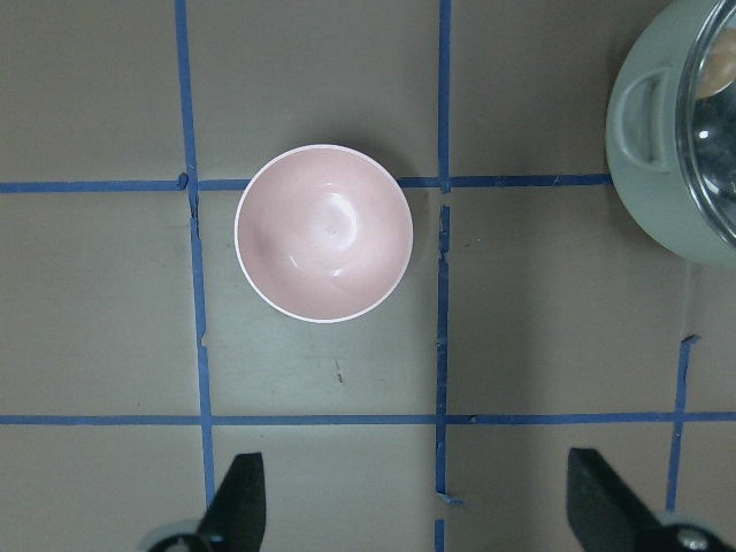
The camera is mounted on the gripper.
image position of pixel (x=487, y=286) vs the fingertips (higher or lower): higher
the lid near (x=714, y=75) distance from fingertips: 0.43m
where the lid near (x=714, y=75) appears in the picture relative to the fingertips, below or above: above
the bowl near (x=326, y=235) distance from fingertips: 0.36m
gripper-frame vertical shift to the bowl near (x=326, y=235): up by 0.06m
